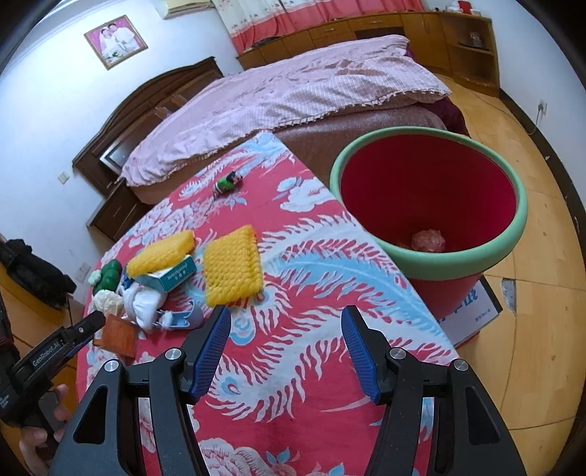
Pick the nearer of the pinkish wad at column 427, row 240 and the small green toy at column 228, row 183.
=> the small green toy
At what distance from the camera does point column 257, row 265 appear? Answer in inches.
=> approximately 7.9 inches
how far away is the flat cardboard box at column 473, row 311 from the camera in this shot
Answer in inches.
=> approximately 11.8 inches
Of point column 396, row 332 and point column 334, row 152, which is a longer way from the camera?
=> point column 334, row 152
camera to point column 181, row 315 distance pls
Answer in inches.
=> approximately 7.9 inches
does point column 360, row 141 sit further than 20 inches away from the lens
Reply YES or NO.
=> NO
